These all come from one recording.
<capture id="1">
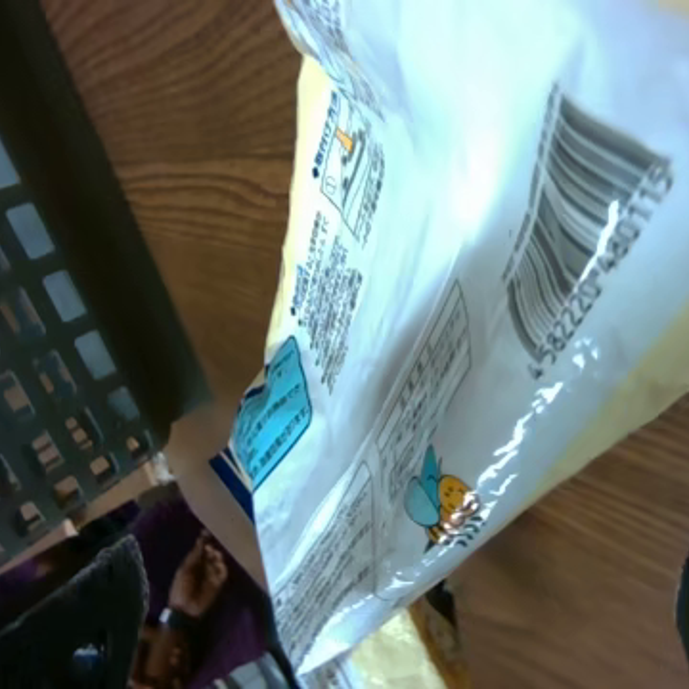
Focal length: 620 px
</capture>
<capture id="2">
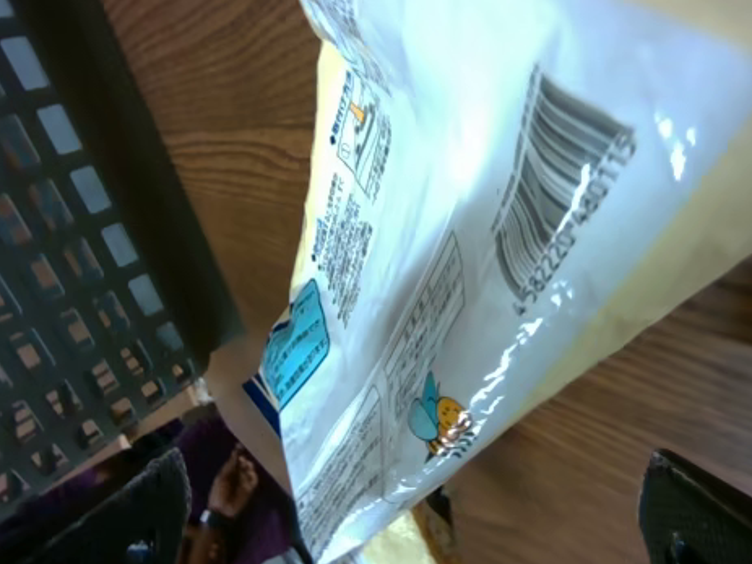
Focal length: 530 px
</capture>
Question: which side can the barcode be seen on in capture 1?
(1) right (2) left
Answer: (1)

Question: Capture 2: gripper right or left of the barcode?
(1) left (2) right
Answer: (1)

